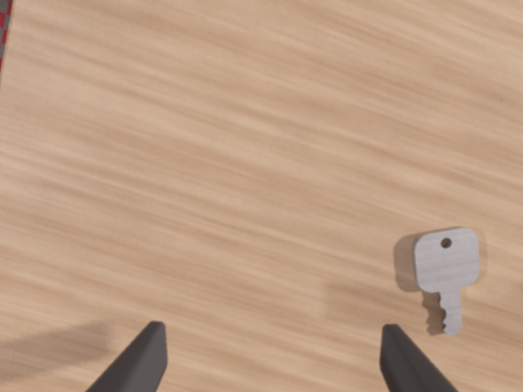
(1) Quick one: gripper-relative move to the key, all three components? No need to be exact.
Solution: Right by 6 centimeters, up by 1 centimeter, forward by 4 centimeters.
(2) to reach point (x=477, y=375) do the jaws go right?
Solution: Yes.
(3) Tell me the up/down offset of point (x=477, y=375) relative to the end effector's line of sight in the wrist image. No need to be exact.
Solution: Down by 4 centimeters.
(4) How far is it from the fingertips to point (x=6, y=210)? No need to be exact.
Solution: 10 centimeters.
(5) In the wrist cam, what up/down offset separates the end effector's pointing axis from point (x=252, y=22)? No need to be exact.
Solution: Up by 9 centimeters.
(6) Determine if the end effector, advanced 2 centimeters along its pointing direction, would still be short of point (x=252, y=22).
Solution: Yes.
